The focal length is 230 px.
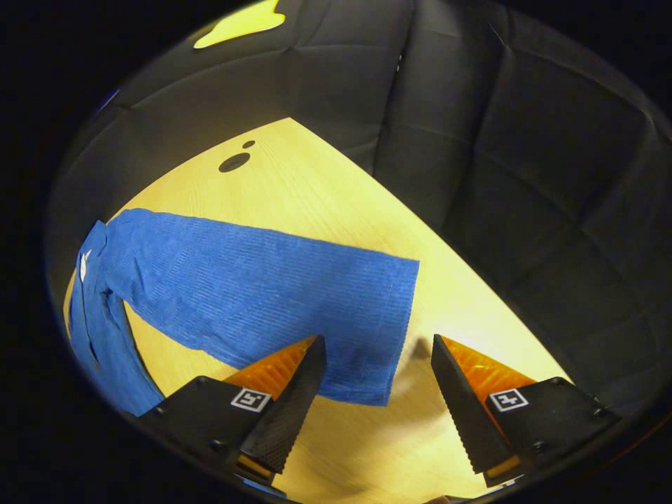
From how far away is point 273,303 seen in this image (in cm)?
16.5

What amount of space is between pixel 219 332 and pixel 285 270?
0.270 ft

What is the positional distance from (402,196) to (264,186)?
0.52m

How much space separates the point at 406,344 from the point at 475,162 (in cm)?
51.3

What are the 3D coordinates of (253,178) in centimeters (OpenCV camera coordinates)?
(-11.5, -11.1, 27.5)

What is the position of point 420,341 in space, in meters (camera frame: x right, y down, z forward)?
(0.055, 0.070, 0.134)

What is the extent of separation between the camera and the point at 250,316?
16.0cm

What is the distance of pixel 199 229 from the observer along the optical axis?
0.740ft

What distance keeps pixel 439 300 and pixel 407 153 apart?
549 mm

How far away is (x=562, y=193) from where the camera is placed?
10.09 inches

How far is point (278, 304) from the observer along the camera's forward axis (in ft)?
0.54

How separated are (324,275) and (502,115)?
493 millimetres

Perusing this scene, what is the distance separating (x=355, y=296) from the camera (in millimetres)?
160

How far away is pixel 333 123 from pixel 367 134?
127 millimetres

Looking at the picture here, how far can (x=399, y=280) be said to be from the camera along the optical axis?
0.16 m

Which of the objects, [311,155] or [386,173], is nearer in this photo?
[311,155]

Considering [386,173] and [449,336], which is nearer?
[449,336]

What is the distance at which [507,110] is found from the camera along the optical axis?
265 mm

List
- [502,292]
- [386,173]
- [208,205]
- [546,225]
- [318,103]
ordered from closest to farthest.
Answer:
[208,205] → [546,225] → [318,103] → [502,292] → [386,173]

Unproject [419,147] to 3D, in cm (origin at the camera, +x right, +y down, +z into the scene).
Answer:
(20.9, -32.1, 51.0)

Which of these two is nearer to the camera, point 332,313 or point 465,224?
point 332,313

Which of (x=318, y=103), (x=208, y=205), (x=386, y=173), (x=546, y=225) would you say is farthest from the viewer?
(x=386, y=173)

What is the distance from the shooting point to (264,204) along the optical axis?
0.24 meters
